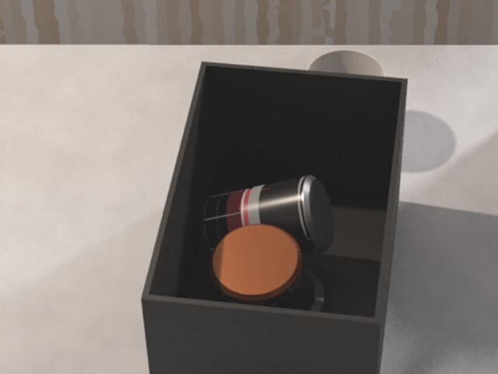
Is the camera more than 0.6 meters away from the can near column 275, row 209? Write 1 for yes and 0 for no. 1
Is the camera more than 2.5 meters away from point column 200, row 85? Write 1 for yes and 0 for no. 0
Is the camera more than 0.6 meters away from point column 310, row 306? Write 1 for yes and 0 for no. 1
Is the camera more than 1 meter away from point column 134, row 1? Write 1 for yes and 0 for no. 1
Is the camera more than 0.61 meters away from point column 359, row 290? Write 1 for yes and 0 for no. 1
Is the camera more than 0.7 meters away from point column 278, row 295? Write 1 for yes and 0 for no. 1
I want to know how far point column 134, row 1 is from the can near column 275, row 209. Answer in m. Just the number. 0.74
